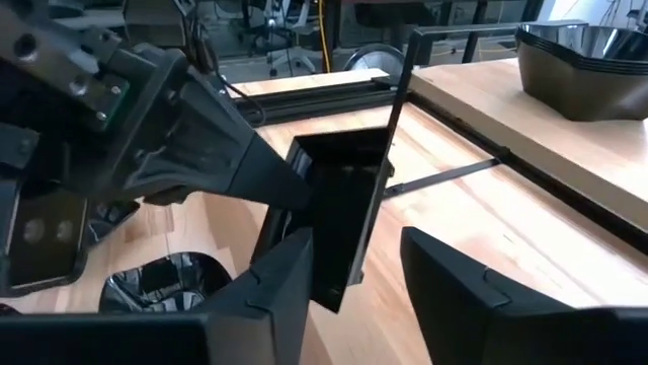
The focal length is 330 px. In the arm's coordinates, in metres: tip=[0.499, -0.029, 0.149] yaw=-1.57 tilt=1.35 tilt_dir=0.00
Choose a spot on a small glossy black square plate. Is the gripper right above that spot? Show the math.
Small glossy black square plate: pixel (344, 219)
Going straight down, the gripper lands at: (359, 256)
Error right in the picture ≈ -0.005 m
Error up in the picture ≈ 0.017 m
Picture right, in the arm's axes = (cos(yaw), sin(yaw)) = (cos(-1.57), sin(-1.57)) = (0.001, -1.000)
Picture up, in the arm's axes = (-sin(yaw), cos(yaw)) = (1.000, 0.001)
Move = error right × picture right + error up × picture up = -0.005 × (0.001, -1.000) + 0.017 × (1.000, 0.001) = (0.017, 0.005) m
Goal = tip + move = (0.499, -0.029) + (0.017, 0.005) = (0.516, -0.024) m
Distance to move = √(0.017² + 0.005²) = 0.018 m
Lined up (within 0.02 m)? 0.018 < 0.02, so yes
